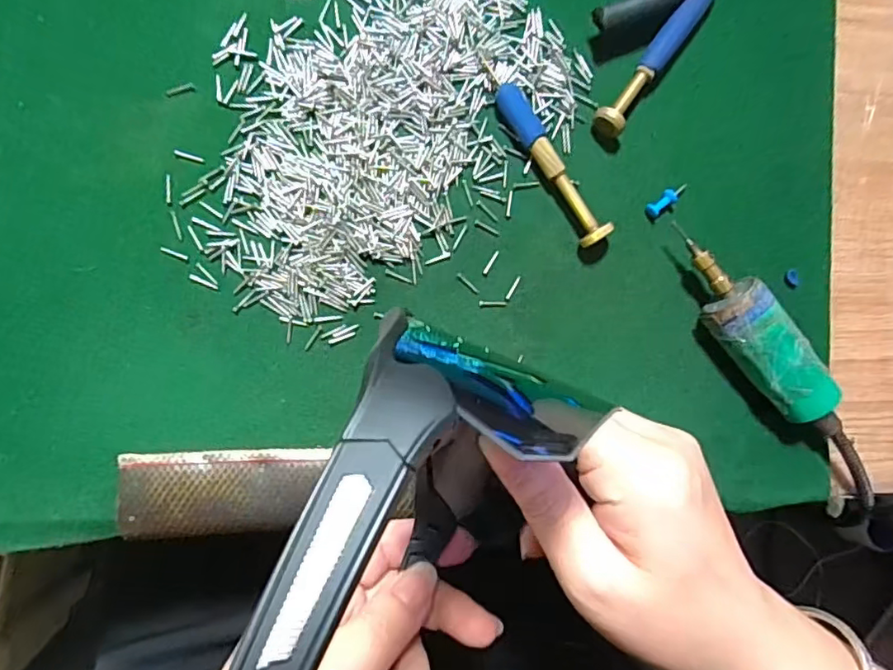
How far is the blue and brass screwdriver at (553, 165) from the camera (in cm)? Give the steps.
Edge pixels: (482, 57), (596, 243)
True span parallel to the image plane: about 9.6 cm
Span in pixels = sqrt((596 - 482)^2 + (243 - 57)^2) = 218 px
Focal length: about 580 px
Distance from the camera = focal length * true span / span in pixels = 580 * 9.6 / 218 = 25.5 cm
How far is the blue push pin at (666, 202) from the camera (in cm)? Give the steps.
Edge pixels: (647, 217), (686, 184)
True span parallel to the image plane: about 2.4 cm
Span in pixels = sqrt((686 - 647)^2 + (217 - 184)^2) = 51 px
Distance from the camera = focal length * true span / span in pixels = 580 * 2.4 / 51 = 27.3 cm
